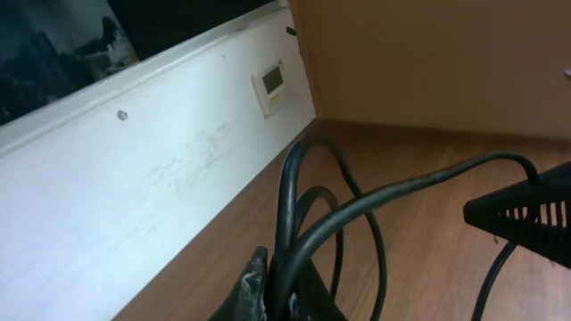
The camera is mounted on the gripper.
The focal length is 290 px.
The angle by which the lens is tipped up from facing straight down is 57 deg.
